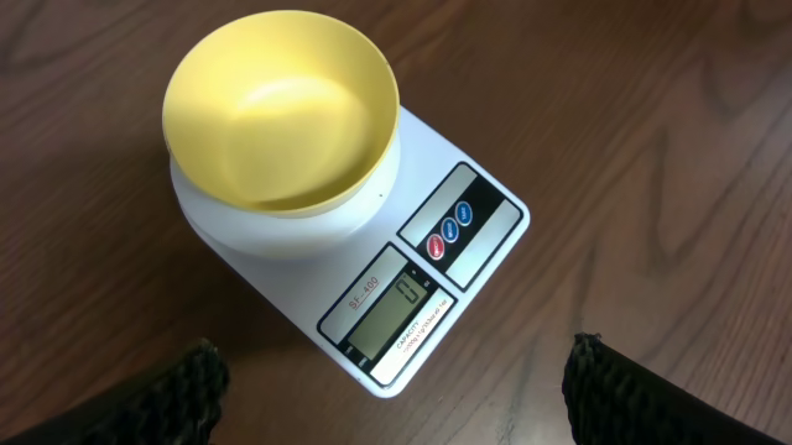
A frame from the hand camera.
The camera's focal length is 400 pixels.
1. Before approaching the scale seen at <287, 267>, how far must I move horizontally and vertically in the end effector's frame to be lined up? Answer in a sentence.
In the gripper's frame, pointing the fingers straight at the scale seen at <287, 267> calls for a shift of 0.066 m to the left and 0.056 m down.
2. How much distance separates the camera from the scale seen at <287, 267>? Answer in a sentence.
The scale seen at <287, 267> appears at a camera distance of 0.238 m.
